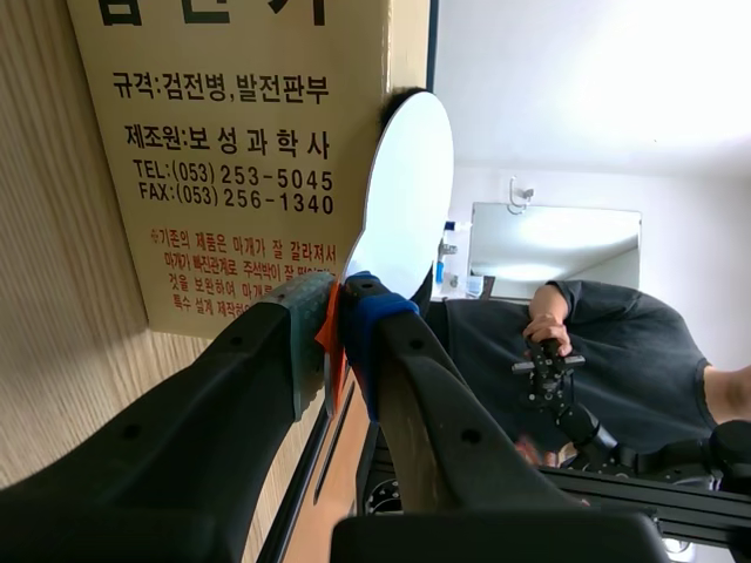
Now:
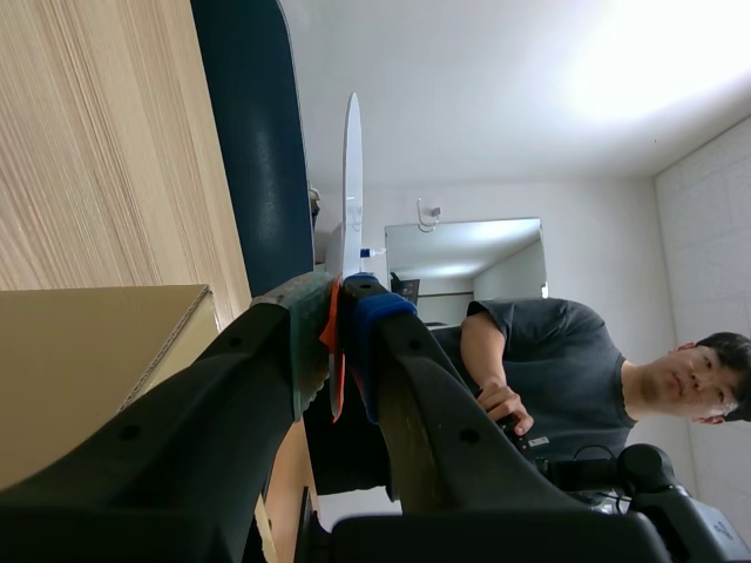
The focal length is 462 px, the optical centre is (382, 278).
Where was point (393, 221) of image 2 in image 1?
[482, 197]
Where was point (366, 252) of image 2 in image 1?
[451, 225]
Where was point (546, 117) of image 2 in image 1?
[667, 96]
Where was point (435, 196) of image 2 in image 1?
[530, 177]
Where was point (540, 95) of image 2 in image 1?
[666, 68]
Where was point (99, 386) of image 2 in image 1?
out of view
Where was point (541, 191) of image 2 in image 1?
[646, 185]
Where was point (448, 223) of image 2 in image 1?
[540, 206]
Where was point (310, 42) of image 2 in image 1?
out of view
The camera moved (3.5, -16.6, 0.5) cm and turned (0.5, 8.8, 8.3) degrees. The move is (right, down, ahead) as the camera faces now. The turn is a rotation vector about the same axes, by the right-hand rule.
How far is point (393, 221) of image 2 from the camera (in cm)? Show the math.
Same point in image 1: (482, 197)
Lens distortion: small
With the camera's turn undone = (482, 197) rotated by (-0.5, -8.8, -8.3) degrees = (398, 194)
Parallax in y = 194 - 221 = -27 px
Pixels from centre = 194 - 278 = -84 px
Depth = (focal length * move down - pixels from centre * move ahead) / parallax = (462 * (-16.6) - (-84) * 0.5) / (-27) = (-7669.2 - (-42)) / (-27) = -7627.2 / (-27) = 282.5 cm
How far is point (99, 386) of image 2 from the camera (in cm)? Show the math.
Same point in image 1: out of view, so can't triangulate
Estimated depth: about 12.5 cm
